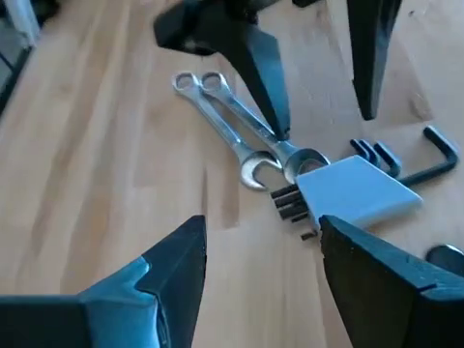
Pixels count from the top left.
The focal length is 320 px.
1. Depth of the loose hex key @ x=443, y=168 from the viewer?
181 millimetres.
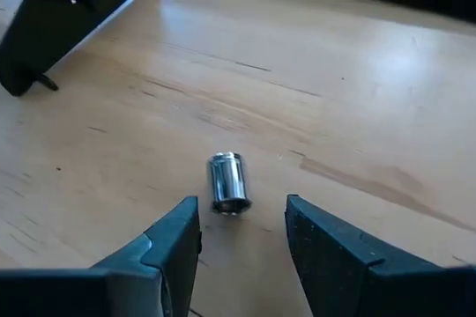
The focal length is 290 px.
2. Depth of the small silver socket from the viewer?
114 millimetres.
